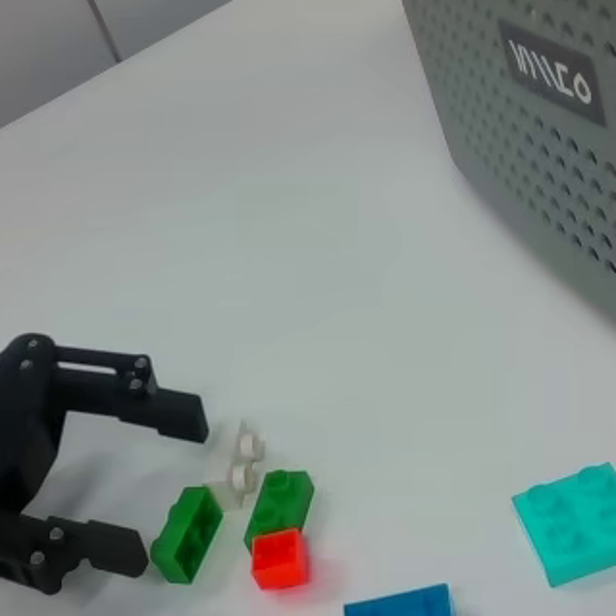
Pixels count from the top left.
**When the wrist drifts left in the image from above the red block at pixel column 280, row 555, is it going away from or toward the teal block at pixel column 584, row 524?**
Away from.

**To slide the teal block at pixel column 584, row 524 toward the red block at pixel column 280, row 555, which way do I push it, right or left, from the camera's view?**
Left.

